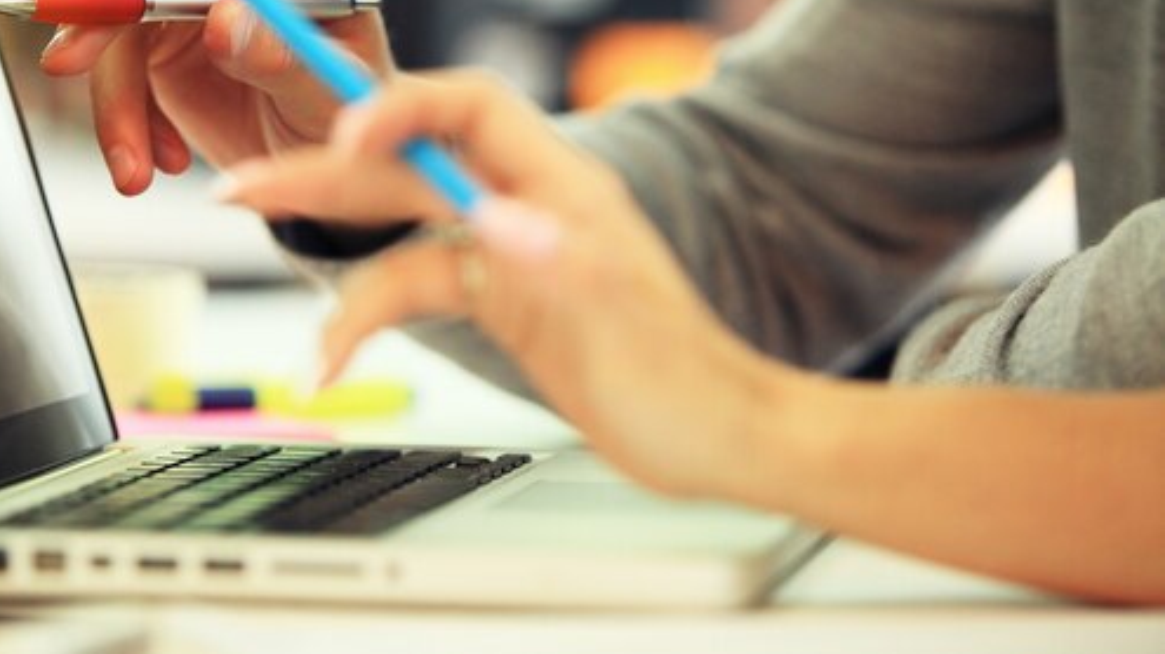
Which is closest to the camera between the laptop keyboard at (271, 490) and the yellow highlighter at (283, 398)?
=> The laptop keyboard.
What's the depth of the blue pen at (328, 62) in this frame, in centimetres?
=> 91.6 centimetres.
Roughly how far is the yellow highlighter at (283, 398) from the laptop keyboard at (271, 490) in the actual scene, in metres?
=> 0.416 metres.
